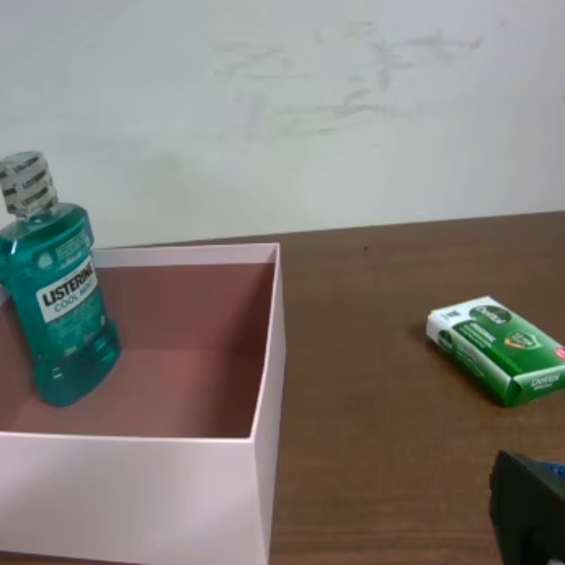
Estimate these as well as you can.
- If you kept only the pixel columns with index above width / 2, would the mouthwash bottle at column 57, row 311 still be visible?
A. yes B. no
- B
- After exchanging the two side halves of this picture, would the right half contain the part of the container at column 100, row 474?
A. no B. yes
- B
